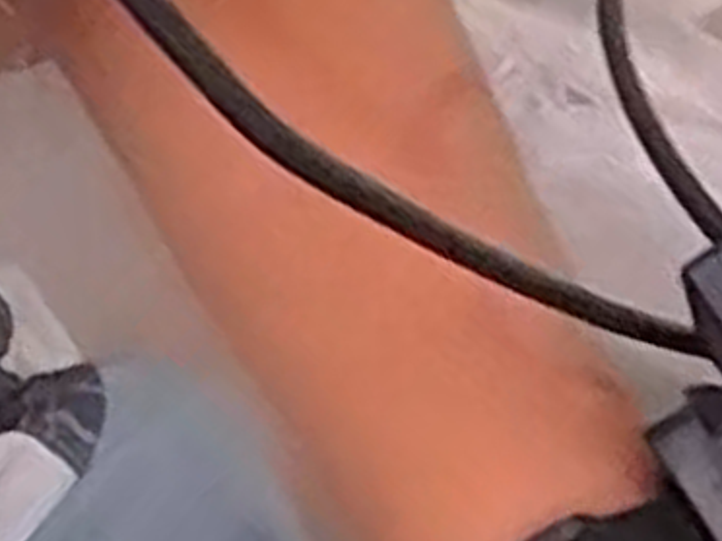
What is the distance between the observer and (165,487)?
1.235ft

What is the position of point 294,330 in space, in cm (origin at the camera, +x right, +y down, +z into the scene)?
(-1.2, 1.1, 27.4)

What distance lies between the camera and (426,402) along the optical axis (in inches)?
10.00

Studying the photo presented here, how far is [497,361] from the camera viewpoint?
25.0 cm

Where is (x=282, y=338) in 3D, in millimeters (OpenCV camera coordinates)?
(-14, 12, 277)

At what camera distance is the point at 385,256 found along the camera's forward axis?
0.853 feet

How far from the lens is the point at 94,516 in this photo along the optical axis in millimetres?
364

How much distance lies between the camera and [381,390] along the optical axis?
0.259 meters

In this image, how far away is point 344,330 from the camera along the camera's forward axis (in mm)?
264

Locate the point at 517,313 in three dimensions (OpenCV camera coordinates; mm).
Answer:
(26, 7, 256)

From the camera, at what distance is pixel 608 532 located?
229 mm

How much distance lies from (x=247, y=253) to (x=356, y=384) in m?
0.036

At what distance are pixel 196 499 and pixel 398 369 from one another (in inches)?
5.28

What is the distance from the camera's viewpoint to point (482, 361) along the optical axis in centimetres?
25.1

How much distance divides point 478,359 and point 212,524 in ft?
0.468

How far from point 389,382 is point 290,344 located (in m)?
0.025
